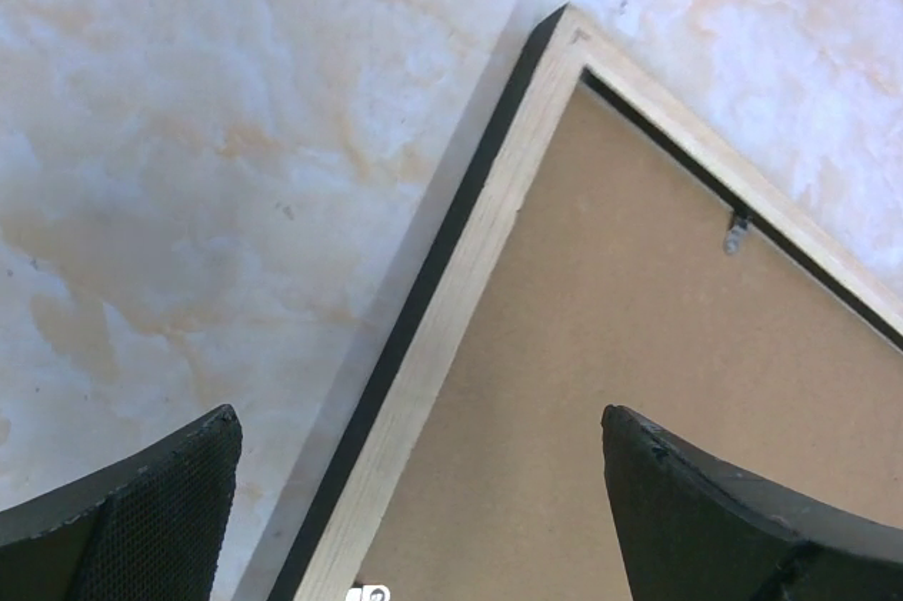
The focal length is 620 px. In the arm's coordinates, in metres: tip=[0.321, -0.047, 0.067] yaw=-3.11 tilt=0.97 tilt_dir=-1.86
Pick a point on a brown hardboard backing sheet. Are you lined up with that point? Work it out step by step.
Brown hardboard backing sheet: pixel (662, 327)
Where the gripper would land if it went straight down: (357, 409)
Offset right in the picture ≈ 0.130 m
Offset up in the picture ≈ 0.029 m
Picture right, in the arm's axes = (cos(yaw), sin(yaw)) = (cos(-3.11), sin(-3.11)) = (-1.000, -0.032)
Picture up, in the arm's axes = (-sin(yaw), cos(yaw)) = (0.032, -1.000)
Move = offset right · picture right + offset up · picture up = 0.130 · (-1.000, -0.032) + 0.029 · (0.032, -1.000) = (-0.129, -0.033) m
New position = tip + move = (0.321, -0.047) + (-0.129, -0.033) = (0.192, -0.080) m
Length of the move = √((-0.129)² + (-0.033)²) = 0.133 m
Lined up (within 0.02 m)? 0.133 ≥ 0.02, so no
